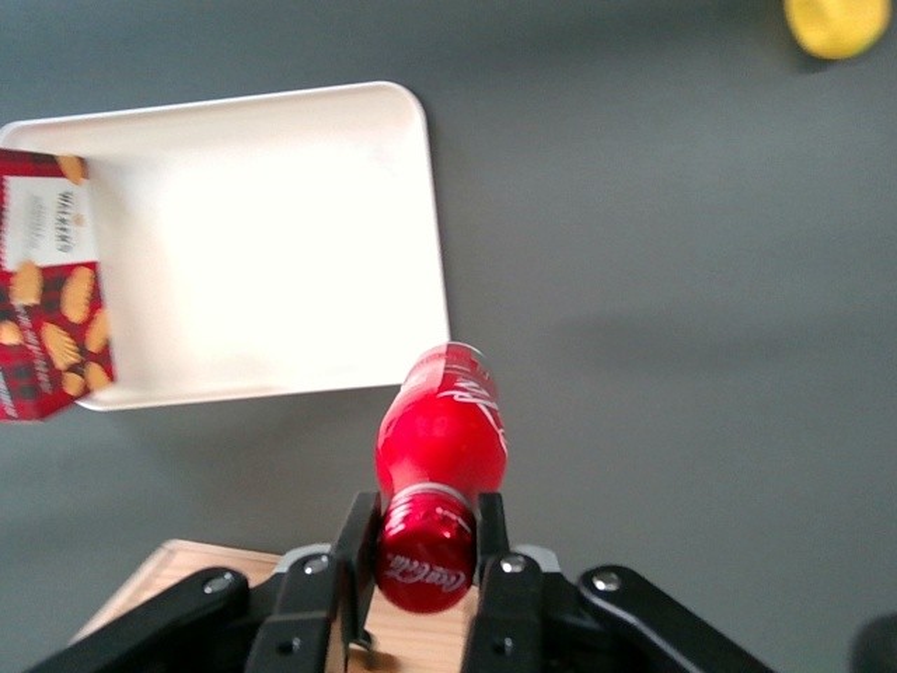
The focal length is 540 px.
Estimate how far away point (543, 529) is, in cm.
56.0
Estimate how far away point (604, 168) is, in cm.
47.1
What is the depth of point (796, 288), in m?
0.50
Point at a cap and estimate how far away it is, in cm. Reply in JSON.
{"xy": [425, 564], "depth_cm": 13.2}
